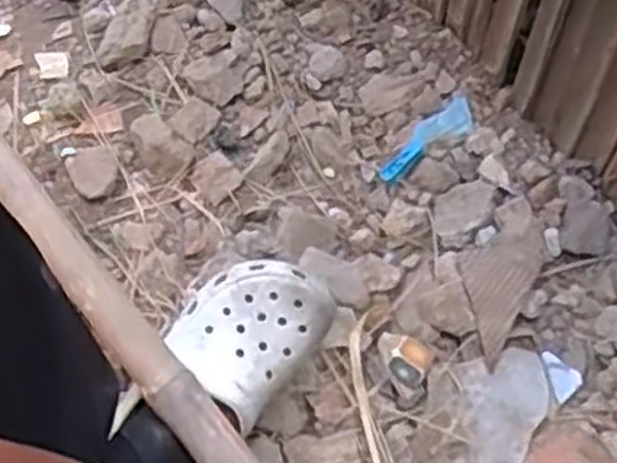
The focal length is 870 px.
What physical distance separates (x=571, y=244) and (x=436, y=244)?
12.0cm

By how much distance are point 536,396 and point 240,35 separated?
490mm

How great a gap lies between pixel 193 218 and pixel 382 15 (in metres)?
0.330

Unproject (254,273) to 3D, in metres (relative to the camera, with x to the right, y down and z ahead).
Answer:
(-0.048, 0.035, 0.761)

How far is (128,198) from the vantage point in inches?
36.32

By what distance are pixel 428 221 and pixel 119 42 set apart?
1.330 ft

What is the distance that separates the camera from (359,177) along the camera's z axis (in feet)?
3.048

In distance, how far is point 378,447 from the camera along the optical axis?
0.782 metres

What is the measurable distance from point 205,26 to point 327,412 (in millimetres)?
464

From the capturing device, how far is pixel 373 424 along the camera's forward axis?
0.786 metres

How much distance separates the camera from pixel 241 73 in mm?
974

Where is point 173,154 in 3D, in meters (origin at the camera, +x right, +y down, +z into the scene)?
(-0.146, -0.083, 0.923)

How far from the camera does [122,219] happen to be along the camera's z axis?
3.012ft

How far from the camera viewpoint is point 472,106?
36.97 inches

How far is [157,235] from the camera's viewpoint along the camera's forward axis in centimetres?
90.2

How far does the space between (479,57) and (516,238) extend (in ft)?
0.687

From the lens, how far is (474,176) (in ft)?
2.989

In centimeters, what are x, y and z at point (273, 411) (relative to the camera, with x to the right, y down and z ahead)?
(-3.4, 15.8, 80.3)
